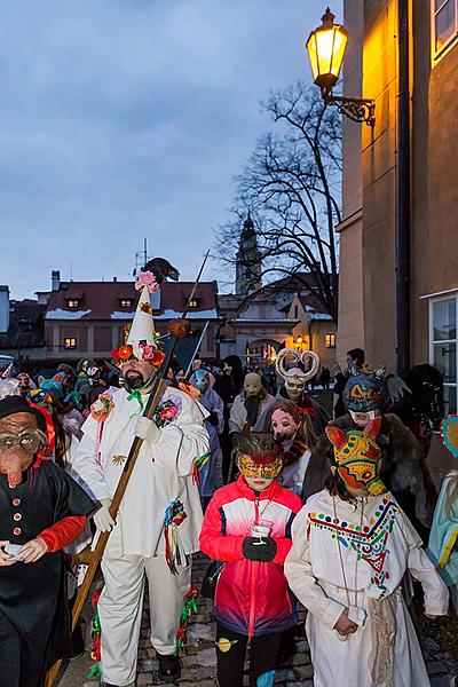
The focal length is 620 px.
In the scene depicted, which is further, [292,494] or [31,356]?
[31,356]

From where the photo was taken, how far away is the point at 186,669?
3.91 meters

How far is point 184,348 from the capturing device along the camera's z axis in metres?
4.81

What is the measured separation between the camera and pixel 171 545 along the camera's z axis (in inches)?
149

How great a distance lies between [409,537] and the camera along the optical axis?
288cm

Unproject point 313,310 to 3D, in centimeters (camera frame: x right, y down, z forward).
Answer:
(584, -227, 4325)

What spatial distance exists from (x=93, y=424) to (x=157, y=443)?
529mm

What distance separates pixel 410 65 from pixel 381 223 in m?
1.86

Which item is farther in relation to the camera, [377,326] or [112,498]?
[377,326]

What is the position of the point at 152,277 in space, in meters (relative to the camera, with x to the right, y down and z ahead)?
(-0.53, -0.46, 4.31)

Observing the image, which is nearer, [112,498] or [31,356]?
[112,498]

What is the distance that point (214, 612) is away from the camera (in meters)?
3.27

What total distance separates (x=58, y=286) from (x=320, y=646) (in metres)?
47.1

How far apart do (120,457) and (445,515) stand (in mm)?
1935

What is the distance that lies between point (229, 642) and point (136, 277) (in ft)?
7.79

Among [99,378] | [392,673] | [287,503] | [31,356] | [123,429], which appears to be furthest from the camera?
[31,356]

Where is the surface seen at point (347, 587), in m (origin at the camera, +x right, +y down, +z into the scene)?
(0.54, 1.10, 2.81)

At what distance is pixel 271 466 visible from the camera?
322 centimetres

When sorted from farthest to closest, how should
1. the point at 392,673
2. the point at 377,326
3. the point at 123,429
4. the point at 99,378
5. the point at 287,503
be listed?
the point at 99,378 > the point at 377,326 > the point at 123,429 > the point at 287,503 > the point at 392,673

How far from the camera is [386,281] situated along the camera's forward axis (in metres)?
7.85

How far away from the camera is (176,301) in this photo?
43188 mm

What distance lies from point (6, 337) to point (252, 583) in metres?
48.7

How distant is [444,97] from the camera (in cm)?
644
